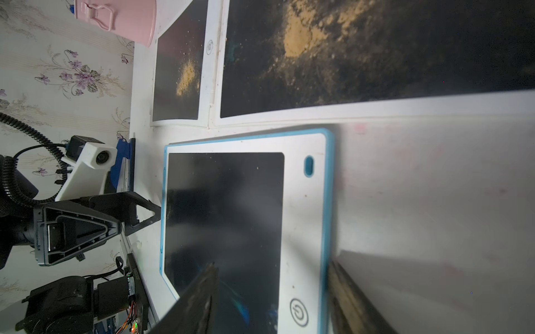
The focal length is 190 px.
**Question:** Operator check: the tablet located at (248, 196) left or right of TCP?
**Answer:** left

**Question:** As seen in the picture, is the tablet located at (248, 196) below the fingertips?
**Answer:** no

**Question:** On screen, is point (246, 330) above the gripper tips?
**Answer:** no

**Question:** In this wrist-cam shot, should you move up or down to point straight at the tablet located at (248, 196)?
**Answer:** up

